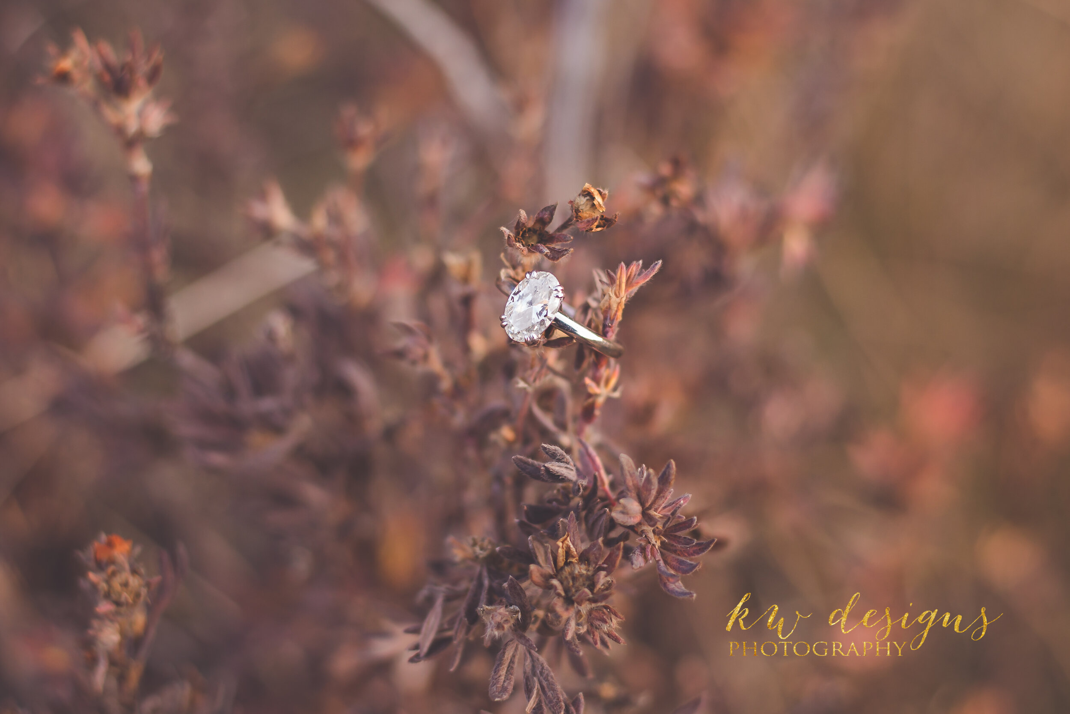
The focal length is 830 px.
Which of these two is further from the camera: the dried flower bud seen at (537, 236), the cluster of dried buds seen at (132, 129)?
the cluster of dried buds

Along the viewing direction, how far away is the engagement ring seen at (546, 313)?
4.7 inches

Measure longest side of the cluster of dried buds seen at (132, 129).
2.3 inches

